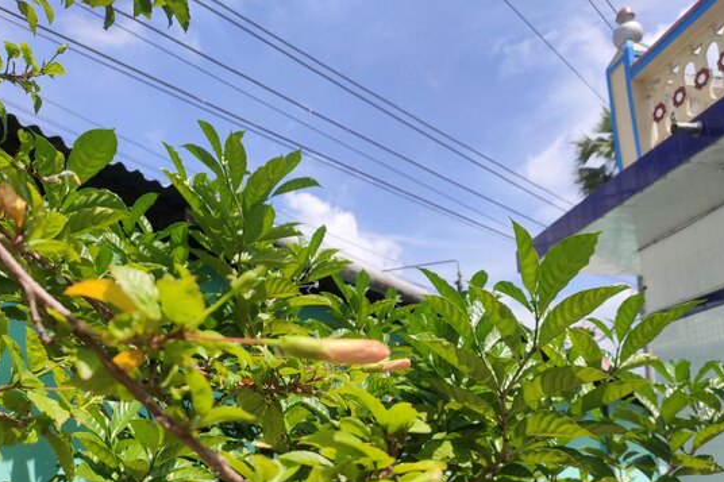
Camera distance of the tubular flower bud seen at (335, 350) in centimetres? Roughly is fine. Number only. 45
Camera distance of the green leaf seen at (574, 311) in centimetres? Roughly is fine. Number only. 73
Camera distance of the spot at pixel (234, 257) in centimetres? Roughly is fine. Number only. 88
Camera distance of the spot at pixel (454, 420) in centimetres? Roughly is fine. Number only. 92
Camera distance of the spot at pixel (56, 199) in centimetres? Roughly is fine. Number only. 73
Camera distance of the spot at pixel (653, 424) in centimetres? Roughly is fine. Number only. 105
